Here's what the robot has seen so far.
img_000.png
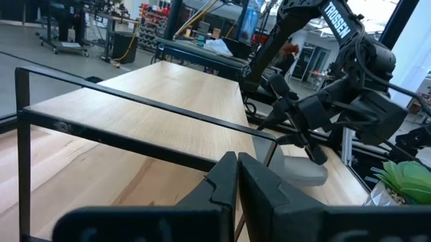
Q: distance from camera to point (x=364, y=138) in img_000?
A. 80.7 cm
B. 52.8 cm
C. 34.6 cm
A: C
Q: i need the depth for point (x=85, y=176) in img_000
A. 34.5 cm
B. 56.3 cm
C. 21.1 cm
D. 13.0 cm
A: A
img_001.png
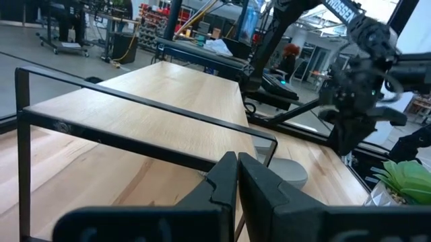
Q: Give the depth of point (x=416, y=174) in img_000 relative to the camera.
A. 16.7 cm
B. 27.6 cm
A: B
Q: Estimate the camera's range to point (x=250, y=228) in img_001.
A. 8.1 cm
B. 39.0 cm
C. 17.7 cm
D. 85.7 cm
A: A
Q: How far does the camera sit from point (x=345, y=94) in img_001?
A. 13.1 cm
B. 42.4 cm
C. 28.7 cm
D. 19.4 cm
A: B
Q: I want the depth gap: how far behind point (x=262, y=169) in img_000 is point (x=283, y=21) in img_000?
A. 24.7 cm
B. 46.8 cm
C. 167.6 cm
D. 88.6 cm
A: B
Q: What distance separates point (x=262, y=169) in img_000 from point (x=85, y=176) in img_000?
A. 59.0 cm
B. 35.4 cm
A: B
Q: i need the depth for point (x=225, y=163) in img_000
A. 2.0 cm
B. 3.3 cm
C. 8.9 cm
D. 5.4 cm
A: C
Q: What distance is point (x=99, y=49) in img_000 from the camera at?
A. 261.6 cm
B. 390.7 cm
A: B
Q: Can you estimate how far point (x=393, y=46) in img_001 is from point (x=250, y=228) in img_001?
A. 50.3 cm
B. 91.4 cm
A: A
